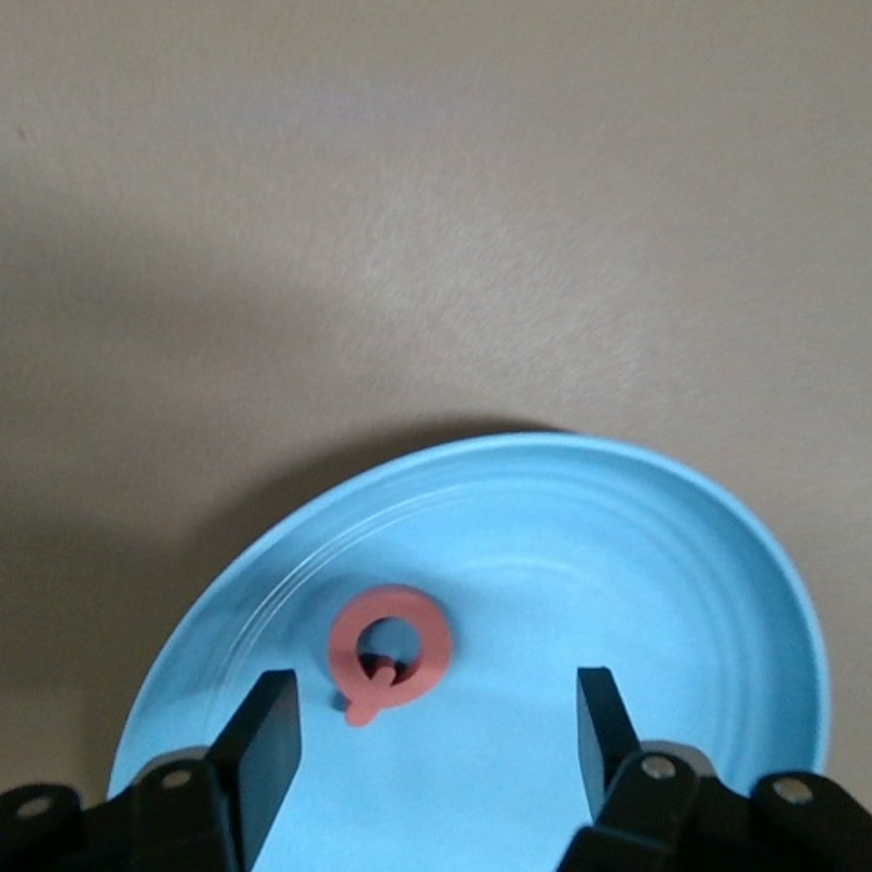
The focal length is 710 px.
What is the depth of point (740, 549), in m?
0.198
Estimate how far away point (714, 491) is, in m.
0.185
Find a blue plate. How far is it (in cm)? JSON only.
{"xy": [565, 549], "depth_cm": 19.7}
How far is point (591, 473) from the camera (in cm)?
18.5
